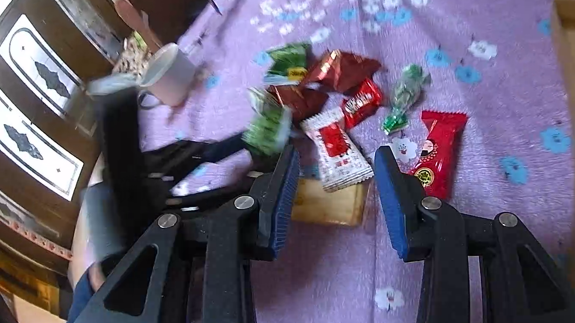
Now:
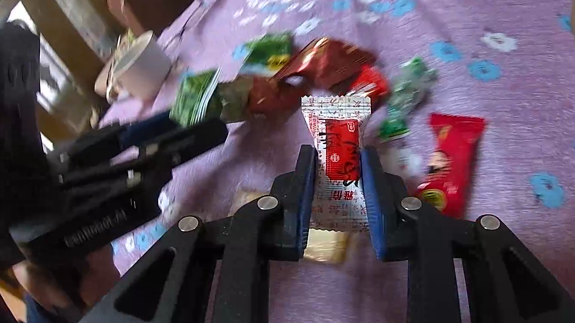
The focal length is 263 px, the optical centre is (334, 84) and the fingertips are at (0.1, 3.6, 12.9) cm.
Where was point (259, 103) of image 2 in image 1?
[289, 107]
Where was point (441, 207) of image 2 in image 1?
[430, 182]
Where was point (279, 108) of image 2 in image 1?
[307, 112]
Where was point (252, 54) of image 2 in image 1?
[274, 63]
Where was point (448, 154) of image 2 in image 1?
[436, 141]
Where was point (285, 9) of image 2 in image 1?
[299, 18]
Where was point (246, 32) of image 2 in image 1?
[265, 40]
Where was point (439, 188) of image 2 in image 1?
[428, 167]
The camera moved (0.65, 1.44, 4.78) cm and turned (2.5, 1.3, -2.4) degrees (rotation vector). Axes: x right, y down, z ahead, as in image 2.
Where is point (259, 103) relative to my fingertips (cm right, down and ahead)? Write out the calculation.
Match in image 1: (289, 107)
Lens distortion: small
Without the rotation = (289, 107) rotated by (-2.5, -1.3, 2.4) degrees = (281, 117)
Parallax in x = 281 - 259 = 22 px
Pixels from centre = 281 - 334 = -53 px
Depth = (focal length × move right - pixels from centre × move ahead) / parallax = (263 × 0.65 - (-53) × 4.78) / 22 = (170.95 - (-253.34)) / 22 = 424.29 / 22 = 19.3 cm
Right of the camera ≈ -5.7 cm
Down from the camera ≈ 1.4 cm
From the fingertips = (right, down, depth) - fingertips = (-5.7, 1.4, 19.3) - (0.1, 3.6, 12.9) = (-5.8, -2.2, 6.4) cm
Is that point where the fingertips would close? no
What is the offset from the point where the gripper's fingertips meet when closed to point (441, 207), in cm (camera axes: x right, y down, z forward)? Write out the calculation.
Match in image 1: (430, 182)
Lens distortion: too large to triangulate
Depth ≈ 11.3 cm
Right of the camera ≈ 5.3 cm
Down from the camera ≈ 6.2 cm
From the fingertips = (right, down, depth) - fingertips = (5.3, 6.2, 11.3) - (0.1, 3.6, 12.9) = (5.2, 2.6, -1.6) cm
Is that point where the fingertips would close? no
